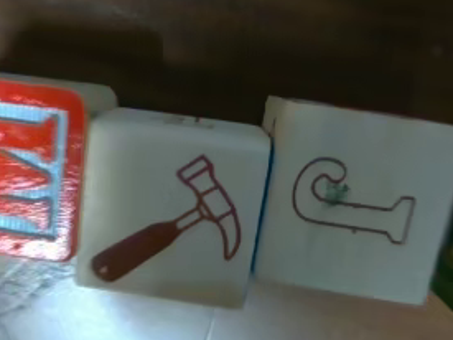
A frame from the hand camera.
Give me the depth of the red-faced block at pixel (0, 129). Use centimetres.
Around 8.9 centimetres

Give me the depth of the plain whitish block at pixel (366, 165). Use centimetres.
Around 8.5 centimetres

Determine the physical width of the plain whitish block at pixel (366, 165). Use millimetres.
Around 28 millimetres

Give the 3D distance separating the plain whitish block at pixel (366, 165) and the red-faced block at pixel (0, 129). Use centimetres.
Around 6.0 centimetres

